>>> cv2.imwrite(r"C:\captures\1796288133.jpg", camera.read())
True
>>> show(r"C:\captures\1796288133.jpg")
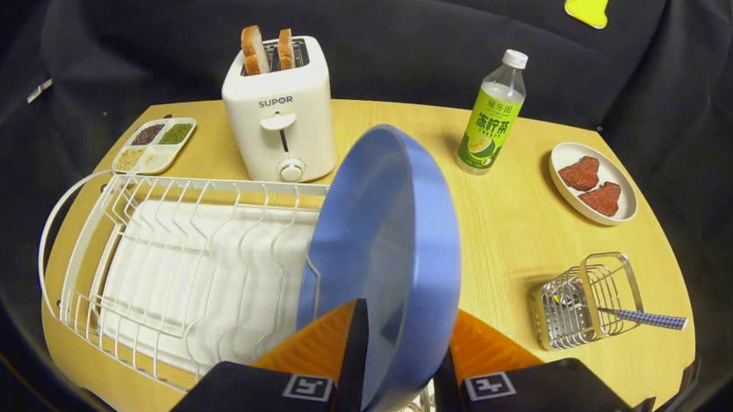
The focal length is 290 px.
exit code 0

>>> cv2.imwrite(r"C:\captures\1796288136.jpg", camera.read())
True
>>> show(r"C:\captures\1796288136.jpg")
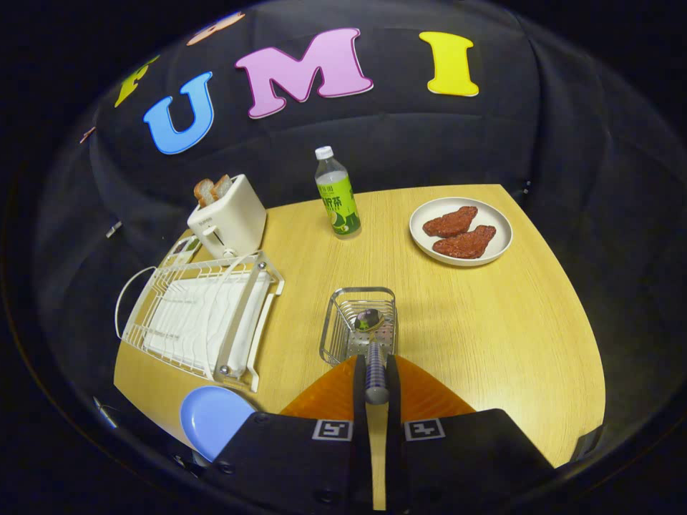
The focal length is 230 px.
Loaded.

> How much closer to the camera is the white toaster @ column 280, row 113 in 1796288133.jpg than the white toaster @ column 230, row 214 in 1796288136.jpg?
17.4 cm.
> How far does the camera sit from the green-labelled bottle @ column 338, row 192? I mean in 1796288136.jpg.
41.0 cm.
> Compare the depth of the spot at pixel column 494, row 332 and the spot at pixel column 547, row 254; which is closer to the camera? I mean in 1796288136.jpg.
The spot at pixel column 494, row 332.
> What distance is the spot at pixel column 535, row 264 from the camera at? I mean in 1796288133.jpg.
31.8 cm.
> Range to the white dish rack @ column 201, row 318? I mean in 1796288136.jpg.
41.2 cm.
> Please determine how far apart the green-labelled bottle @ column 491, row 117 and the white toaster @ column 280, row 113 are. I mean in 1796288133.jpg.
25.9 cm.
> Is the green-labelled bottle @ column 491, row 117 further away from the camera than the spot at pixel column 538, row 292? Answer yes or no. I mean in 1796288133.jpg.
Yes.
